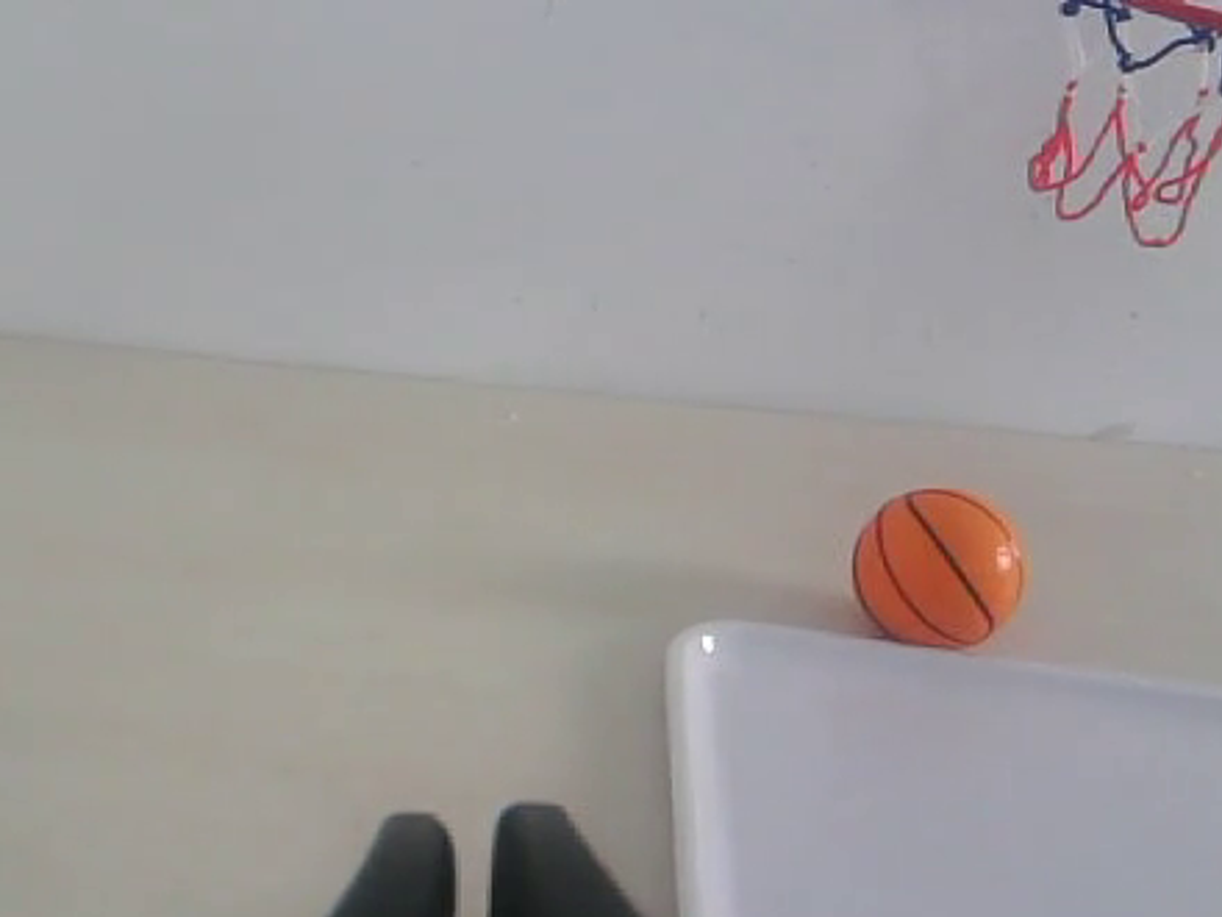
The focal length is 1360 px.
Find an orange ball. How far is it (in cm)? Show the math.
Pixel: (937, 557)
Edges: (938, 490), (938, 646)
Size in pixels = 646 − 490 = 156 px
True size ≈ 5.8 cm
Depth = focal length × true size ÷ size in pixels = 1360 × 5.8 ÷ 156 = 50.6 cm
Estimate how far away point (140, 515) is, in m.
0.552
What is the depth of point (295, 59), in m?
0.610
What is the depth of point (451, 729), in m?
0.454
